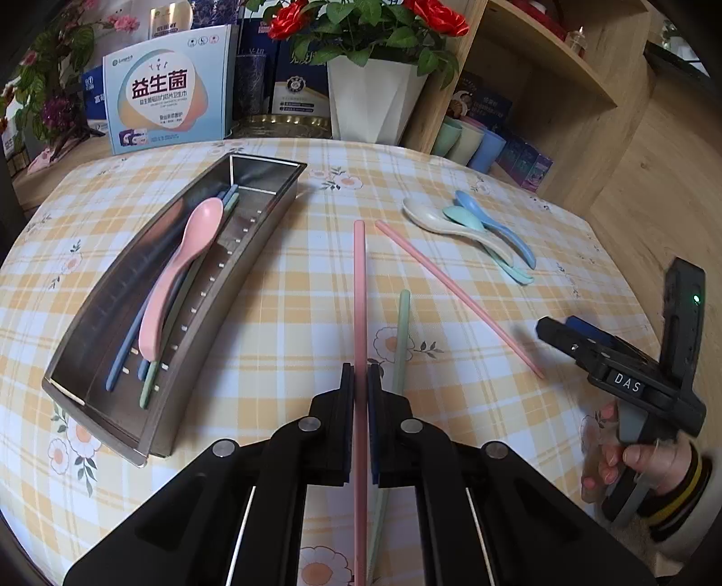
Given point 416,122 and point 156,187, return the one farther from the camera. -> point 416,122
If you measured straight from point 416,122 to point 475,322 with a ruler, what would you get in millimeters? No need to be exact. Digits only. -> 384
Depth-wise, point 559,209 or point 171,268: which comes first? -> point 171,268
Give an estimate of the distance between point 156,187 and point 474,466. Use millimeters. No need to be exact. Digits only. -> 392
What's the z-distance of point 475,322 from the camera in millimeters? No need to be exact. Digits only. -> 232
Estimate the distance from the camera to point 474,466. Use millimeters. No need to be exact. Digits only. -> 60
